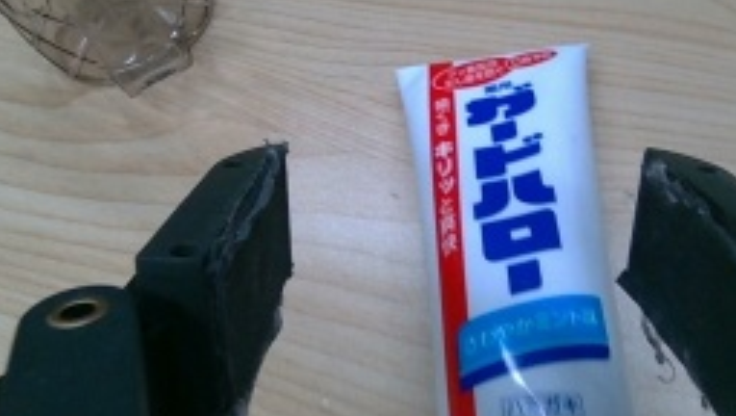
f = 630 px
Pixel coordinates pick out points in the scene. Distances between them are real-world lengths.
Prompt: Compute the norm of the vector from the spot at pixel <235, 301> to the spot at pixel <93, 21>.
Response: I get 15.3 centimeters.

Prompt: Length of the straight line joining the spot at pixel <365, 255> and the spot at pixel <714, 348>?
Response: 11.5 centimeters

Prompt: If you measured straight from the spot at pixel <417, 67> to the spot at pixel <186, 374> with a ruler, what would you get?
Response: Roughly 14.2 centimeters.

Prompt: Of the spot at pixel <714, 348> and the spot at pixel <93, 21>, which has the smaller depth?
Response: The spot at pixel <714, 348> is in front.

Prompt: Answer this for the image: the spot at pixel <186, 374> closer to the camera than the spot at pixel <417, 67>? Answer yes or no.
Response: yes

